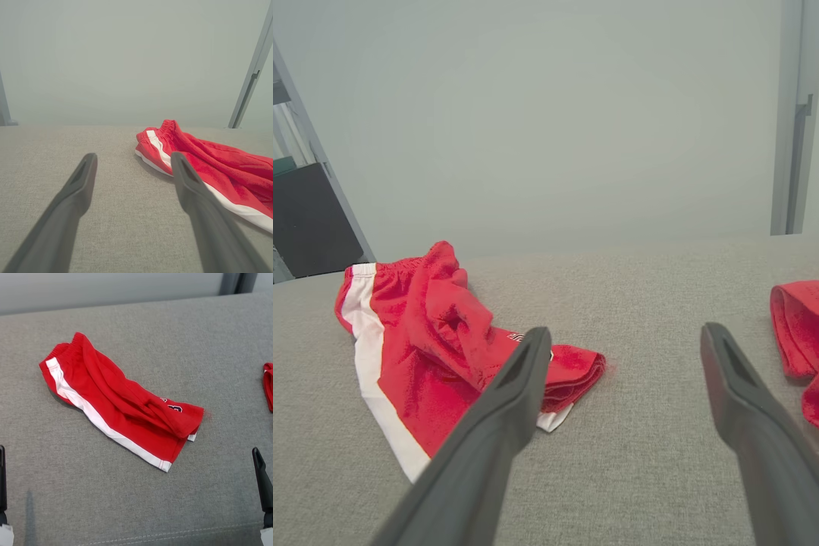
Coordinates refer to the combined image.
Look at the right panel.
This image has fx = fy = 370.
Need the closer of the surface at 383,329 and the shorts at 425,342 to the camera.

Looks like the shorts at 425,342.

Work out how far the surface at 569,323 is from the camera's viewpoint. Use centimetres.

I'd say 33.9 cm.

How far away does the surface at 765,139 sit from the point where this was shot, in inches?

Around 25.7 in.

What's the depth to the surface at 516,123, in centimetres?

I'd estimate 79.3 cm.

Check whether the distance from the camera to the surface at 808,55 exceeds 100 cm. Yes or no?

no

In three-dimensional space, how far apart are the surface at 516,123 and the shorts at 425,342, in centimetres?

About 61.0 cm.

